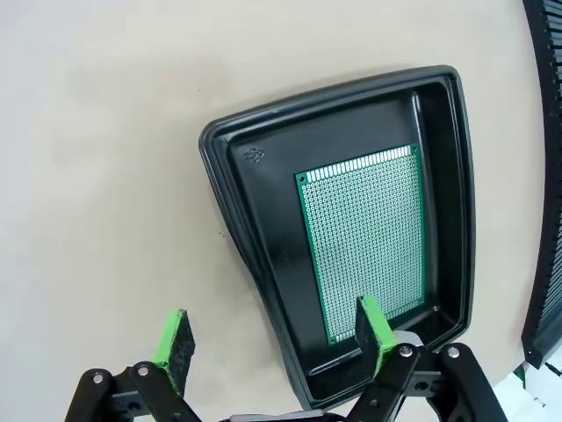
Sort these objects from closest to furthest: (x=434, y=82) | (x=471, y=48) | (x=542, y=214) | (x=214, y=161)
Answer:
(x=214, y=161) → (x=434, y=82) → (x=471, y=48) → (x=542, y=214)

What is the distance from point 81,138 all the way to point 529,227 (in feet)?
1.147

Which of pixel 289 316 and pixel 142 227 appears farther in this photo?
pixel 289 316

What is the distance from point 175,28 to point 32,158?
9.1cm

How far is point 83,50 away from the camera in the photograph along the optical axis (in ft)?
0.365

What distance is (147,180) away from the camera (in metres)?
0.138

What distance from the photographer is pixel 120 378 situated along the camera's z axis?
0.294 feet

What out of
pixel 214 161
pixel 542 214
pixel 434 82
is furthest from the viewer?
pixel 542 214

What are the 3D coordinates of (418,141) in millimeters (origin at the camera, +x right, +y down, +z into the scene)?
(81, -42, 170)

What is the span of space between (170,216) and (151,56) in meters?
0.075

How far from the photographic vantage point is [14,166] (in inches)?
4.51

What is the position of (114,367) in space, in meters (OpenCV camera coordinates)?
(-0.100, 0.092, 0.159)

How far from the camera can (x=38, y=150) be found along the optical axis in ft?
0.385

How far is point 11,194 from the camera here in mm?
118

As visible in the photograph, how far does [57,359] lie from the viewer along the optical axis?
0.146m

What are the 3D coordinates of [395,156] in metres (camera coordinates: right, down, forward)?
(0.065, -0.033, 0.169)

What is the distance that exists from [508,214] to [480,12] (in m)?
0.164

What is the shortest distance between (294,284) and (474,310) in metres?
0.186

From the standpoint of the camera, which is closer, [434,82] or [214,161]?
[214,161]

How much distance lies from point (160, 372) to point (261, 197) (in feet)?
0.304

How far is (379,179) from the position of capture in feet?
0.560

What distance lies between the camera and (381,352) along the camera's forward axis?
0.100 m

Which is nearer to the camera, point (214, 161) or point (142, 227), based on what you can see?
point (214, 161)
